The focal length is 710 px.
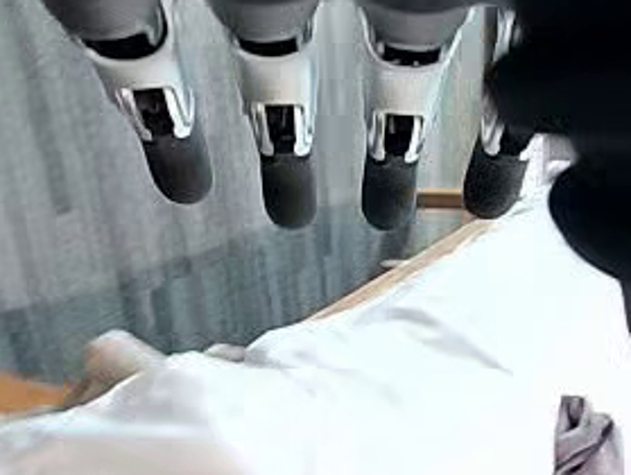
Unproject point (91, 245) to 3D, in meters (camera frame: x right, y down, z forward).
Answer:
(-0.247, 0.014, 0.844)

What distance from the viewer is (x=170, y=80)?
5.92 inches

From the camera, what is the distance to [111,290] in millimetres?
869

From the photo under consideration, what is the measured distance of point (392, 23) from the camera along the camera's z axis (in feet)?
0.471

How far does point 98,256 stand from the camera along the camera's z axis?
851mm

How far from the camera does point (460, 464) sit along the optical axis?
483 mm

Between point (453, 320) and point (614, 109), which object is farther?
point (453, 320)

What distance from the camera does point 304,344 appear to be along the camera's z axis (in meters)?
0.591

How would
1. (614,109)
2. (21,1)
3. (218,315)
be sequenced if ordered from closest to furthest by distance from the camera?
(614,109) → (21,1) → (218,315)

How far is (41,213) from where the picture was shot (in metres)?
0.791

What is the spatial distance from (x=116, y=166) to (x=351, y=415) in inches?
19.43

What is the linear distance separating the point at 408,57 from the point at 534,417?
1.544 feet

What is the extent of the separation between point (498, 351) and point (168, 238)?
19.42 inches

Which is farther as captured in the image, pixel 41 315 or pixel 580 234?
pixel 41 315

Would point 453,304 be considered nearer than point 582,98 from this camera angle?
No

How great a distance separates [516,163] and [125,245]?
767 mm

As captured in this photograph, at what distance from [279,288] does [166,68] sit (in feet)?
3.285

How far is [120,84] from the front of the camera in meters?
0.149

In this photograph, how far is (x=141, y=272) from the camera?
0.906 metres

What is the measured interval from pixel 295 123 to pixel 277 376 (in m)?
0.363

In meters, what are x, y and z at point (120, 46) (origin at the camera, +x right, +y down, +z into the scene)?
(-0.033, -0.032, 0.138)

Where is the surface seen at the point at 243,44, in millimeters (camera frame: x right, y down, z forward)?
(-14, -38, 157)

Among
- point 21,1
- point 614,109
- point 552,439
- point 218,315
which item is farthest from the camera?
point 218,315
